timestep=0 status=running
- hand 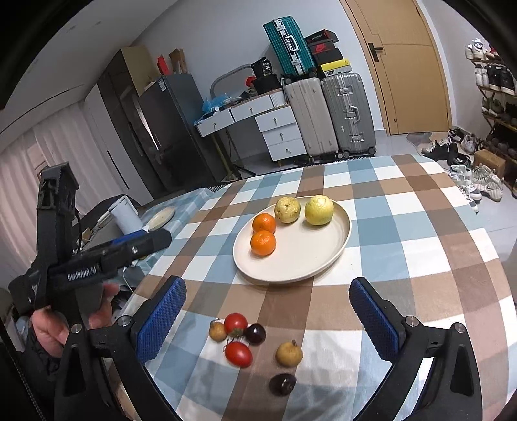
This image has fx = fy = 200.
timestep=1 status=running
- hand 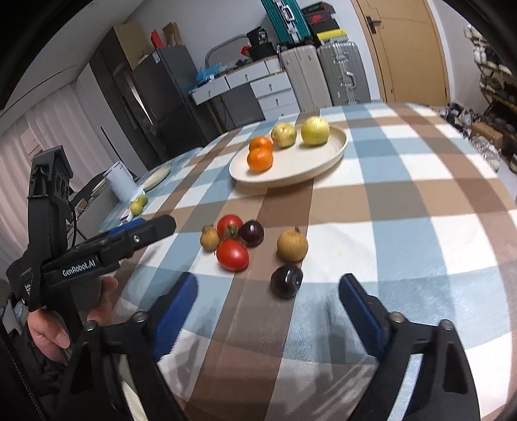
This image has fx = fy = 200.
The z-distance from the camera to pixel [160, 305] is 77 mm.
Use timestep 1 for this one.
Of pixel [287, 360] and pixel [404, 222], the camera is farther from pixel [404, 222].
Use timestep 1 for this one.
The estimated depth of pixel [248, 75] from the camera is 1402 mm.
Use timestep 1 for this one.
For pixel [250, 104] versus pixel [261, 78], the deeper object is pixel [250, 104].
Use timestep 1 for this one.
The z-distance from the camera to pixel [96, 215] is 907 mm.
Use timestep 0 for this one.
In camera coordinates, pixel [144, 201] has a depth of 2887 mm.
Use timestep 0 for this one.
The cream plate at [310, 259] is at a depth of 284 mm.
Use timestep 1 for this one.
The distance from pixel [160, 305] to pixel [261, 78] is 1891 mm.
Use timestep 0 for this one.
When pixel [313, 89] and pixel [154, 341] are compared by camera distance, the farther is pixel [313, 89].
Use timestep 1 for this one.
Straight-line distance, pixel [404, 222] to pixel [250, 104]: 2338 mm.
